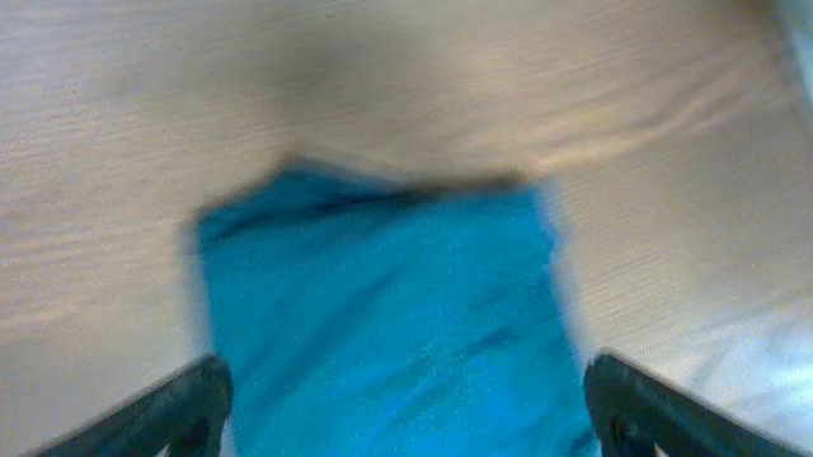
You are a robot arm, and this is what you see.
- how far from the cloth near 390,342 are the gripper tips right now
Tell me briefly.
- I estimate 20.5 cm.
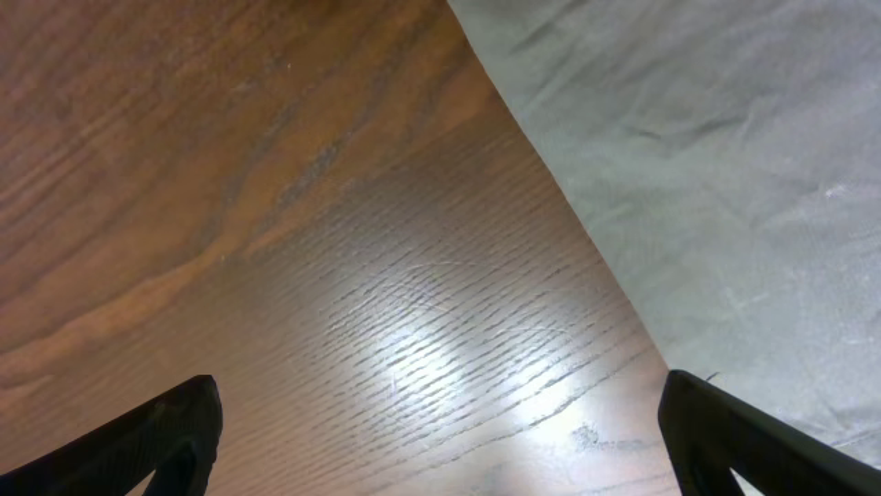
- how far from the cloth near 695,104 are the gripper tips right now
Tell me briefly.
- I estimate 17.8 cm.
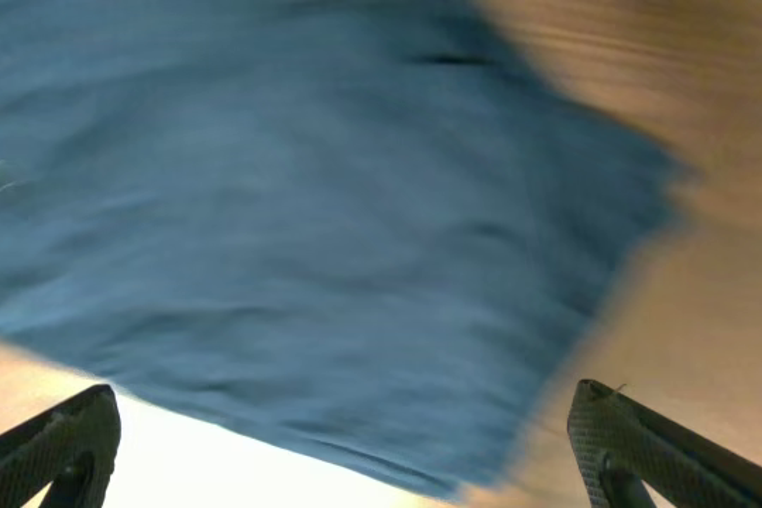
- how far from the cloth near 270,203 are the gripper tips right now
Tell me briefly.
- I estimate 21.2 cm.
